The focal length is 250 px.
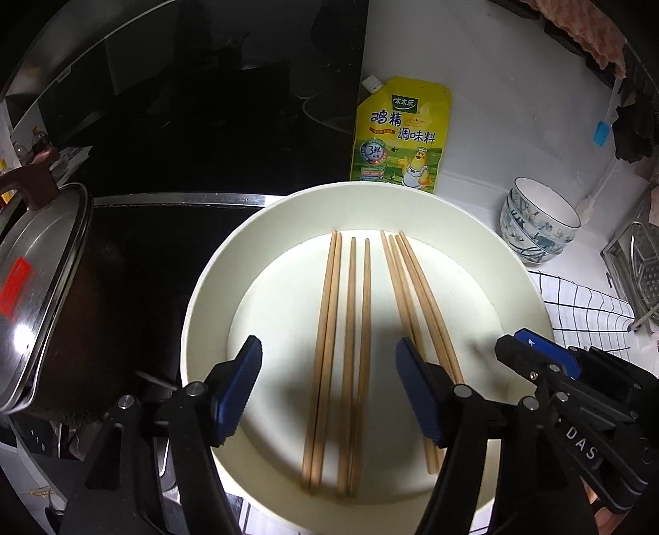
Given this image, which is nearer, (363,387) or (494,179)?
(363,387)

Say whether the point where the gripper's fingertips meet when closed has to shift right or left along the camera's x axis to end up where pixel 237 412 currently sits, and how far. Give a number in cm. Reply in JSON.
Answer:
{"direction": "left", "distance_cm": 3.3}

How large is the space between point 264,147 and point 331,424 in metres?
0.286

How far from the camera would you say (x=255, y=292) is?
222 millimetres

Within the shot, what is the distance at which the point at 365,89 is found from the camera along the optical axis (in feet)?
0.808

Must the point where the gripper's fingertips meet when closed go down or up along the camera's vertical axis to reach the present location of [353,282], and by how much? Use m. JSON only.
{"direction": "up", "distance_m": 0.029}

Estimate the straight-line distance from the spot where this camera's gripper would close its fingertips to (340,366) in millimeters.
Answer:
72

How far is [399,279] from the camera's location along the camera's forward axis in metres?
0.236

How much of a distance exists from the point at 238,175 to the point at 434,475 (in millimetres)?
383

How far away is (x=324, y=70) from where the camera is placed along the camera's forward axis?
18.1cm

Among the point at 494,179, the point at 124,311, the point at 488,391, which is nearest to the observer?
the point at 124,311

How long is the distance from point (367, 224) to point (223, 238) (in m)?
0.172

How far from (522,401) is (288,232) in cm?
22.0

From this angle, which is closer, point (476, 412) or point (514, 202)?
point (476, 412)

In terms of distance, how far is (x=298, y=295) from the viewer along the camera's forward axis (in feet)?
0.736

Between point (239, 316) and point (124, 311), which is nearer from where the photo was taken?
point (124, 311)

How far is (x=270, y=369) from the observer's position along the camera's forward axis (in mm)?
187

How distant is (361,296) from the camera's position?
227 mm

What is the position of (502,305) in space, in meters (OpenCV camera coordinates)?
(0.179, 0.030, 0.214)

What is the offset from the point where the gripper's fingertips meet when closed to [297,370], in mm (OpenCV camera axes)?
(-24, 39, 58)

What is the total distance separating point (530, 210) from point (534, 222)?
0.055 ft

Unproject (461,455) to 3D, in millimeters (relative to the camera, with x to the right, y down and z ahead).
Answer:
(34, 47, 47)

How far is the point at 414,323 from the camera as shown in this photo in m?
0.212

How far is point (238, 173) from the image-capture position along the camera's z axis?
29.1 cm

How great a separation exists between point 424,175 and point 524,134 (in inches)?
7.29

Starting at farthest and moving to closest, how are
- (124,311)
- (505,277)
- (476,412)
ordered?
1. (505,277)
2. (124,311)
3. (476,412)

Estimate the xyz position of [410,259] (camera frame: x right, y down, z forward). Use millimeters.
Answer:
(84, -17, 251)
